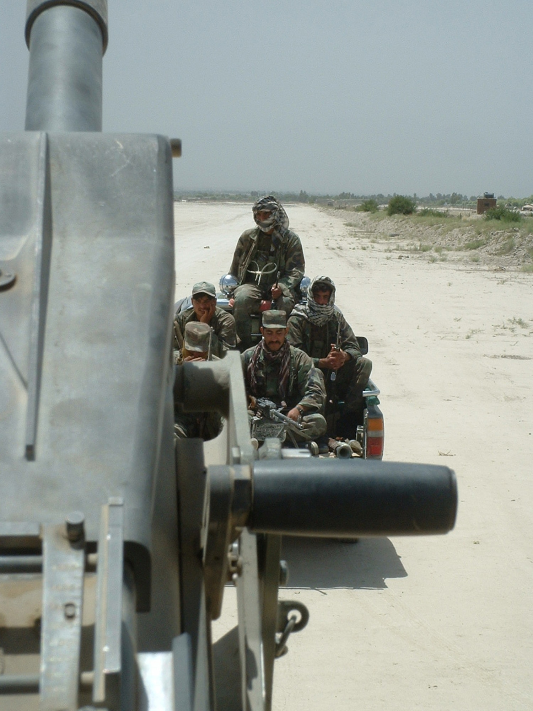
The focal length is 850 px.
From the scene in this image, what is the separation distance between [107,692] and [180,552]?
37.0 inches

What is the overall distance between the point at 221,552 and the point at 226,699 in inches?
28.3

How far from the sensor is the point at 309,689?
15.7 ft

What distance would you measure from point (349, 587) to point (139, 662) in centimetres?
490

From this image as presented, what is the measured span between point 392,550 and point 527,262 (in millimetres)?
29596

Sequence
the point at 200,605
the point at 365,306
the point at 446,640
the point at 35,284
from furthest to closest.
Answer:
the point at 365,306, the point at 446,640, the point at 200,605, the point at 35,284

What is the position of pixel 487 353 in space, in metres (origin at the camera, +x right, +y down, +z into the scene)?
(3.90, -0.04, 14.95)

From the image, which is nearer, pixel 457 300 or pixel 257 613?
pixel 257 613

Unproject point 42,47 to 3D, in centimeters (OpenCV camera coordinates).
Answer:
(-67, -92, 253)

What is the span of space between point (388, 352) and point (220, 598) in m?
12.7

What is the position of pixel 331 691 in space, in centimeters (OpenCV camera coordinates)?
(36, 188, 474)

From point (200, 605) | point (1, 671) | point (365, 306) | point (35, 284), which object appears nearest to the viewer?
point (1, 671)

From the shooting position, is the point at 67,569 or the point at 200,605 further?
the point at 200,605

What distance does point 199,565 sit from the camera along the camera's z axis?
2098 millimetres

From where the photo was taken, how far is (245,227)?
52375 mm

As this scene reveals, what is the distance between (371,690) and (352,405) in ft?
9.92

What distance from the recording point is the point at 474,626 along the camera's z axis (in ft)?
18.2

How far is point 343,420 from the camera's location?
7.55 m

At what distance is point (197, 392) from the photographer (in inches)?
99.4

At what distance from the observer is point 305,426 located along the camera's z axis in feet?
21.8

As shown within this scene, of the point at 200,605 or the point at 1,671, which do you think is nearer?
the point at 1,671

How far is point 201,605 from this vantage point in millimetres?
2029

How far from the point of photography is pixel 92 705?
118 centimetres
